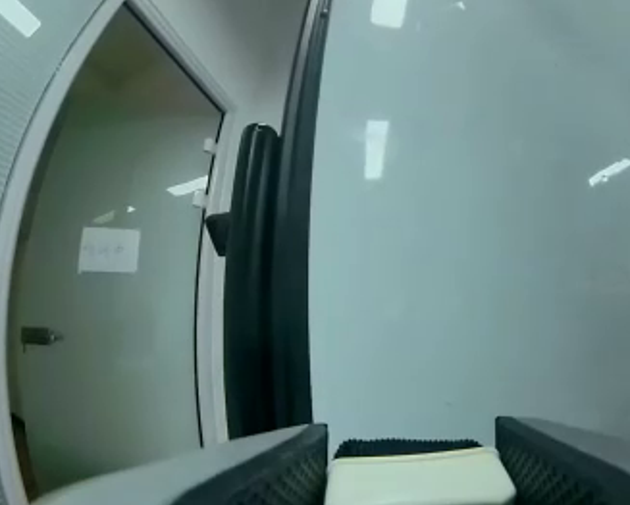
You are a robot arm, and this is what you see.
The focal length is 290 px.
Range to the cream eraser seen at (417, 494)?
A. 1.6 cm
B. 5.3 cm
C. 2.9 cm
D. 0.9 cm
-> B
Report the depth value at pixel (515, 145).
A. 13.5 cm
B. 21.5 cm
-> A
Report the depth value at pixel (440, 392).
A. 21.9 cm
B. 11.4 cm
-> B
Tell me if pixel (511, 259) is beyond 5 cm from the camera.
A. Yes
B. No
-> A
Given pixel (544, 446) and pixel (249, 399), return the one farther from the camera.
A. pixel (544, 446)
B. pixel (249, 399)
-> B
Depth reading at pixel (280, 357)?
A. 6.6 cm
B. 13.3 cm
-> B
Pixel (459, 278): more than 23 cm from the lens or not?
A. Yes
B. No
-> B
